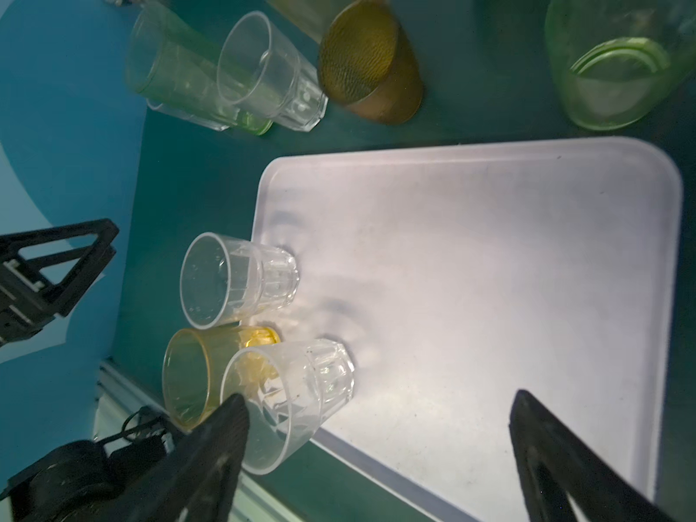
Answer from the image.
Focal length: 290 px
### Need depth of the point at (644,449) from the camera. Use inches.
6.4 in

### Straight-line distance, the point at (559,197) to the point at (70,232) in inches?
15.6 in

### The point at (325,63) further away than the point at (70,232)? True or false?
False

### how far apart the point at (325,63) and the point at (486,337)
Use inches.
9.4 in

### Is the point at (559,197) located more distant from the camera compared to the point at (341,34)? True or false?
False

